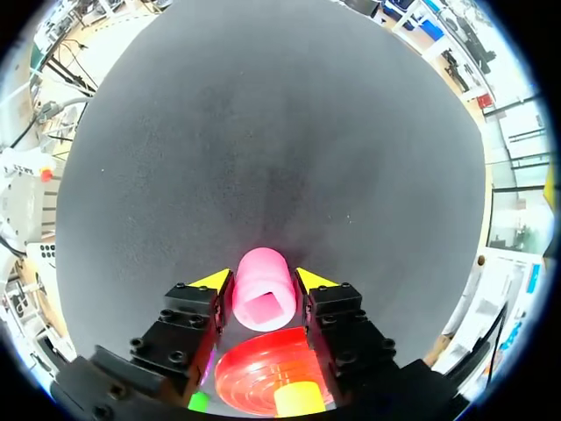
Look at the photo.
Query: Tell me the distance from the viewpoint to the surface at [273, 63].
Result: 0.132 m
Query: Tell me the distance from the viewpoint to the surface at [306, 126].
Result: 0.135 m
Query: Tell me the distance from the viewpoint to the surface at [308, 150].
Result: 0.136 m
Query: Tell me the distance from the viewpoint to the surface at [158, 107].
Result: 0.126 m
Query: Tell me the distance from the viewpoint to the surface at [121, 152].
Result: 0.125 m
